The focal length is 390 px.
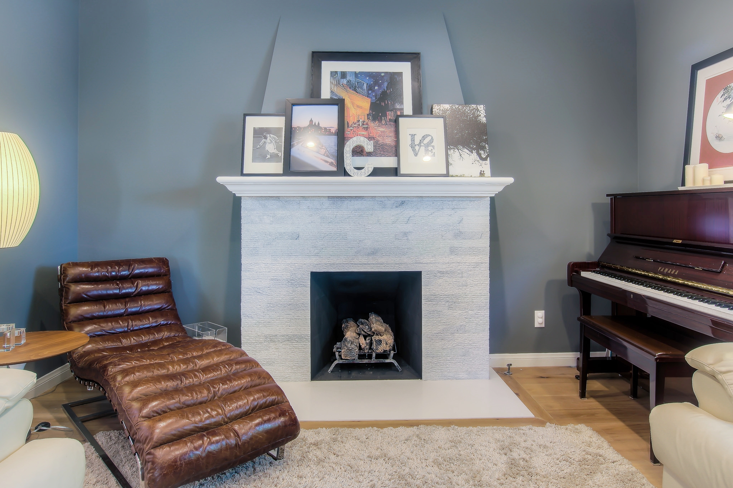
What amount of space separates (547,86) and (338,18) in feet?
4.97

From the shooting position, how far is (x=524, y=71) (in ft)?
8.92

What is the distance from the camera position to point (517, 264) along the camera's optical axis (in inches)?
109

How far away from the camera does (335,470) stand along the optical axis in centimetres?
159

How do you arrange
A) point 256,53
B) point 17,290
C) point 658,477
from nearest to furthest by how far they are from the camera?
point 658,477 < point 17,290 < point 256,53

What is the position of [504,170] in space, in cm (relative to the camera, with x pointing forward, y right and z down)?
(273, 96, -51)

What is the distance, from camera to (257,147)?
8.27ft

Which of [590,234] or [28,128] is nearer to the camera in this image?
[28,128]

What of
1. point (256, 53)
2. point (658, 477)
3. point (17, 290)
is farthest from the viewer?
point (256, 53)

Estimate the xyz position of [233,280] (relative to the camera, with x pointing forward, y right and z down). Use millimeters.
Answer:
(2723, -922, 250)

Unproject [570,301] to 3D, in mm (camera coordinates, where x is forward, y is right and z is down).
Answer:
(2787, 1454, 406)

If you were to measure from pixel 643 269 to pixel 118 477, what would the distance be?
2.65 m

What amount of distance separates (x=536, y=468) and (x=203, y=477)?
4.24 feet

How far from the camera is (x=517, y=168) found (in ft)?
8.96

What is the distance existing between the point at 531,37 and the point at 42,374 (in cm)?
380

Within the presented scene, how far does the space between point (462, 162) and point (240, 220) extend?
1.54 metres

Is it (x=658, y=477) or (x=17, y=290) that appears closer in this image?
(x=658, y=477)

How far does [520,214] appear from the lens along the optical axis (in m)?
2.74

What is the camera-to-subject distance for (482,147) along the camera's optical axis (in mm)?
2549

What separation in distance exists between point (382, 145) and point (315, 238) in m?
0.74

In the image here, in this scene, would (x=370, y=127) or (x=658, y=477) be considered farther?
(x=370, y=127)

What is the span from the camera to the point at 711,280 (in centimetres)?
175

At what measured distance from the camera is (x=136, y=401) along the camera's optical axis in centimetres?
145
